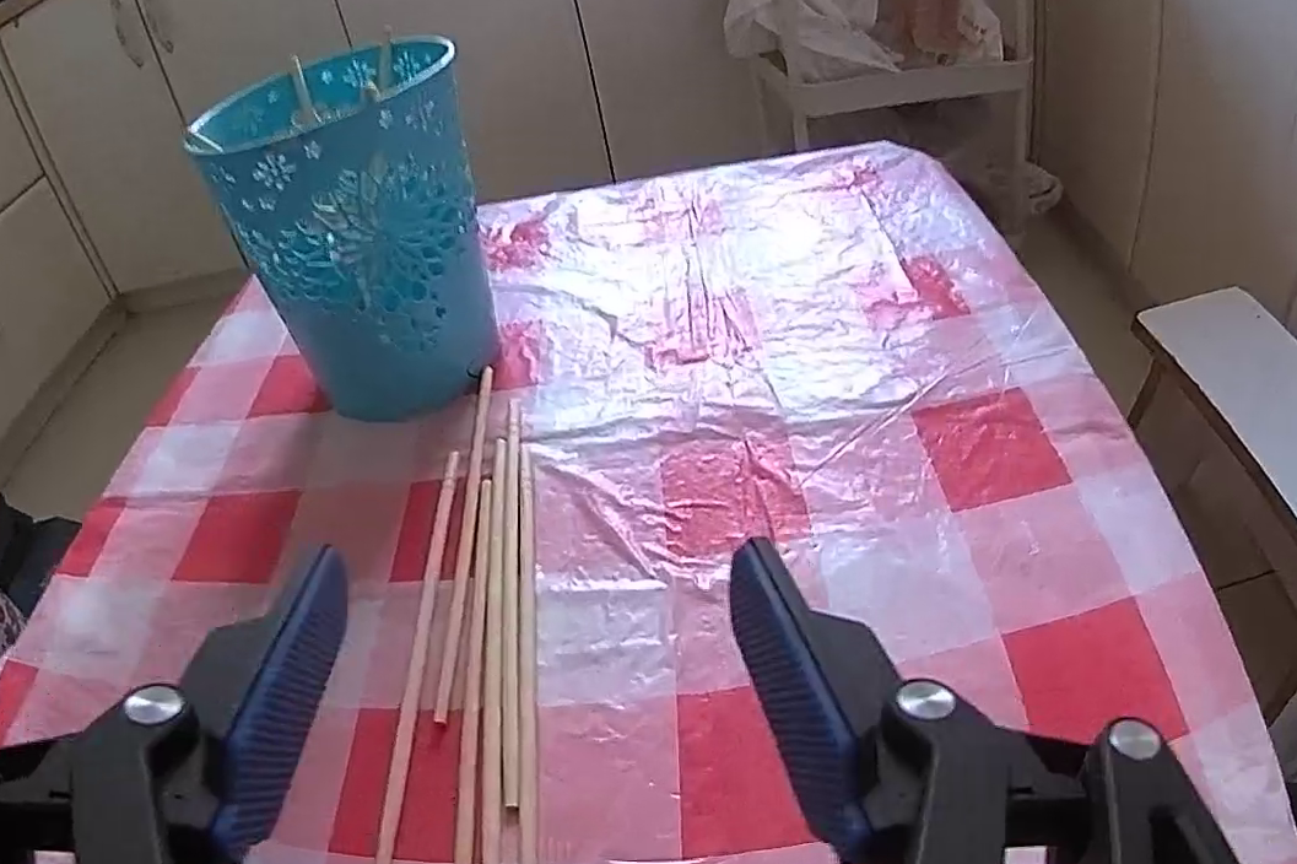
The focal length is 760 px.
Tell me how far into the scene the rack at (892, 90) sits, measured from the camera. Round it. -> 81 centimeters
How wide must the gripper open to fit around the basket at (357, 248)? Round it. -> 11 centimeters
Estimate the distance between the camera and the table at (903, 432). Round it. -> 28 centimeters
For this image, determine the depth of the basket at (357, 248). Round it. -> 30 centimeters
